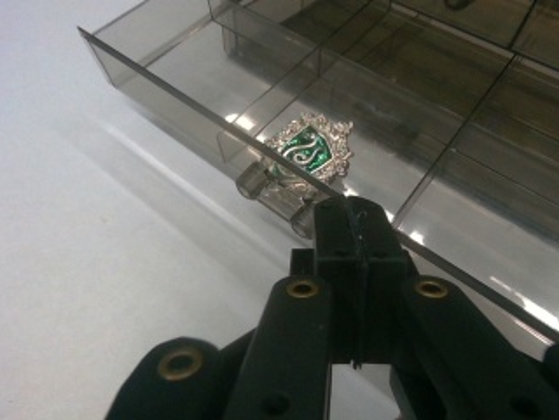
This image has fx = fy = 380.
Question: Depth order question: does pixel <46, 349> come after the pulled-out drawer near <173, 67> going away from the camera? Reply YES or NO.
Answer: NO

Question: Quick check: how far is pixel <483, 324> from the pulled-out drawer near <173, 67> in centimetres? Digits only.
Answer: 23.1

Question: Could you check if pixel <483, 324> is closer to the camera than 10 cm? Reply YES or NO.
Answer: YES

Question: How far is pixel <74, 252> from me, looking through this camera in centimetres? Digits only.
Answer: 16.6

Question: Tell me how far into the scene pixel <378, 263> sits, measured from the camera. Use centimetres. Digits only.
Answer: 7.4

